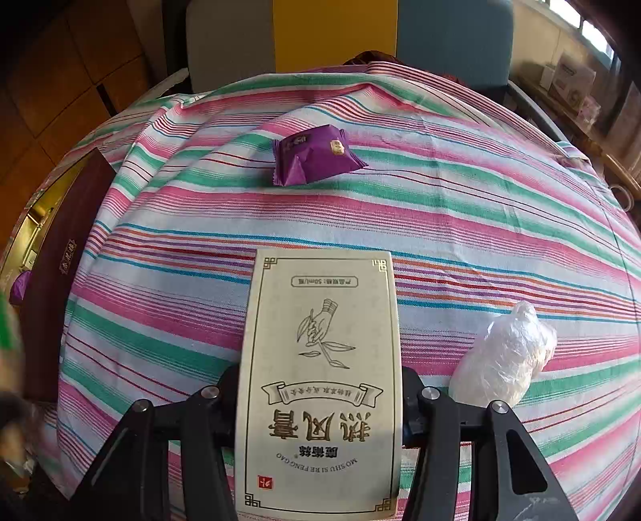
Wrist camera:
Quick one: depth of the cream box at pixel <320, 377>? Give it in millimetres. Approximately 70 millimetres.
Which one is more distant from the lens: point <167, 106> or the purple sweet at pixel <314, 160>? Point <167, 106> is farther.
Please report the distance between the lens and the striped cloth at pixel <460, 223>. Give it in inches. It's 6.0 inches away.
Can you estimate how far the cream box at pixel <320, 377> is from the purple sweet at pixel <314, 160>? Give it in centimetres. Around 13.8 centimetres, point to point.
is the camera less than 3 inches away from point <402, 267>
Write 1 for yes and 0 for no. 0
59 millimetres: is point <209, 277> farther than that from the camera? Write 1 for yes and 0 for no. 1
